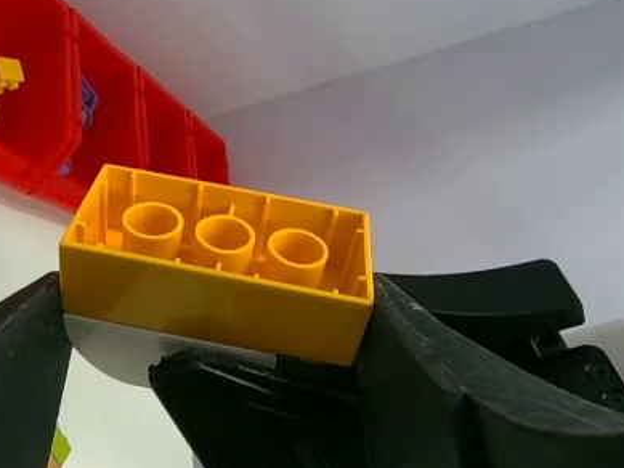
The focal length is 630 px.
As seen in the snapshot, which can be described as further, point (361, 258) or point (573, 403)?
point (361, 258)

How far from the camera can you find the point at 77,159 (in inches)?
25.49

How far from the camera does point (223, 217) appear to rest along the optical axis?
0.431 feet

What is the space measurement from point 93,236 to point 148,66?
0.687 m

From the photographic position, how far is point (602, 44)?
81.0 centimetres

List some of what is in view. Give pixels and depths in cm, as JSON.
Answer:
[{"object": "yellow brick", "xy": [220, 263], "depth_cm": 12.6}]

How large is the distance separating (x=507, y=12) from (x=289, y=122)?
31.3cm

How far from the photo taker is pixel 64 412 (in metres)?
0.547

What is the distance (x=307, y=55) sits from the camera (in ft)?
2.684

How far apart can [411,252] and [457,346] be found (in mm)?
717

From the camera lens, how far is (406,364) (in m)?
0.099

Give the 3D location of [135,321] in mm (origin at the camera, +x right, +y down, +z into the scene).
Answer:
(-37, 18, 128)

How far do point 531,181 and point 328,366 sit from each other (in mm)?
718

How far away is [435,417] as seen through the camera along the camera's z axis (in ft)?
0.281

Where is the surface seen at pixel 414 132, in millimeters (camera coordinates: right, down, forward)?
(133, -134, 844)

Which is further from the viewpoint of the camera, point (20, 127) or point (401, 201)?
point (401, 201)

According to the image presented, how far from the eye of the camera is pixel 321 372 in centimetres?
13.2

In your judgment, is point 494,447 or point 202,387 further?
point 202,387
